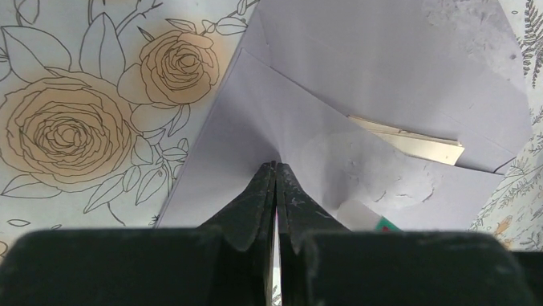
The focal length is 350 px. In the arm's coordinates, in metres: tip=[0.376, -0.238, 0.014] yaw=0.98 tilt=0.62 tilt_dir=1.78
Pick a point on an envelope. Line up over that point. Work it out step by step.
Envelope: at (393, 52)
Spot straight below the gripper: (272, 166)
Offset right in the picture ≈ 0.059 m
Offset up in the picture ≈ 0.045 m
Picture right, in the arm's axes = (cos(yaw), sin(yaw)) = (cos(0.98), sin(0.98)) = (0.557, 0.830)
Picture up, in the arm's axes = (-sin(yaw), cos(yaw)) = (-0.830, 0.557)
Move = offset right × picture right + offset up × picture up = 0.059 × (0.557, 0.830) + 0.045 × (-0.830, 0.557) = (-0.004, 0.074) m
Target = tip + move = (0.376, -0.238) + (-0.004, 0.074) = (0.372, -0.164) m
Length of the move = √((-0.004)² + 0.074²) = 0.074 m
Lined up already (within 0.02 m)? 0.074 ≥ 0.02, so no
